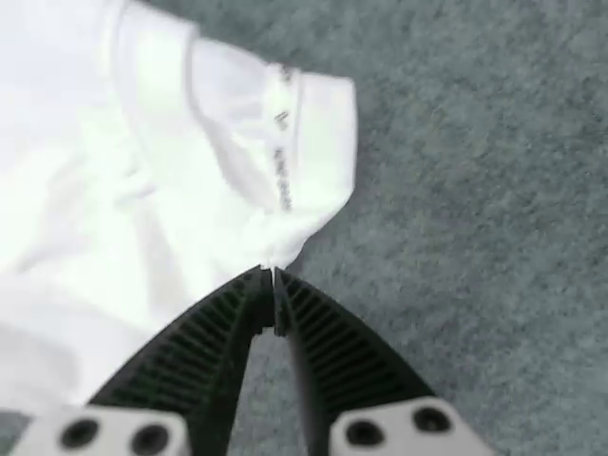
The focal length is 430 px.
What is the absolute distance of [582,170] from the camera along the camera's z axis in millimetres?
170

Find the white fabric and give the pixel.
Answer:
[114, 142]

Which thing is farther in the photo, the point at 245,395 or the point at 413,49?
the point at 245,395

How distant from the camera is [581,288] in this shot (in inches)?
7.55

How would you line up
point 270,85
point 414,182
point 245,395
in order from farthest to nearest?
point 245,395, point 414,182, point 270,85

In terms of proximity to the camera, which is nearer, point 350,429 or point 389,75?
point 350,429

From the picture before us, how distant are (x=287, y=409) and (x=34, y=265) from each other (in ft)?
0.444

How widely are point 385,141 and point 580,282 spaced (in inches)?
4.37

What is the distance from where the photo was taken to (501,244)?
0.182 metres

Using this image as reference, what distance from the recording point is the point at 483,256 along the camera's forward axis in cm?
18.4

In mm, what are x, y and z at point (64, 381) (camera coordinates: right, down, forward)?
(-104, 70, 192)

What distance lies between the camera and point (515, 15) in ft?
0.484

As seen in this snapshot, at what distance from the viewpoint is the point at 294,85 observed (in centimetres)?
14.2

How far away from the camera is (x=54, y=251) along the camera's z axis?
0.170 metres

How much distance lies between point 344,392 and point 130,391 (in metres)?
0.041

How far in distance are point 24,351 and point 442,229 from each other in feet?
0.611

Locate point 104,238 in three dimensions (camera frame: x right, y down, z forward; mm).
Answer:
(-74, 6, 166)

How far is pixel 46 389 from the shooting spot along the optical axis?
0.193 meters
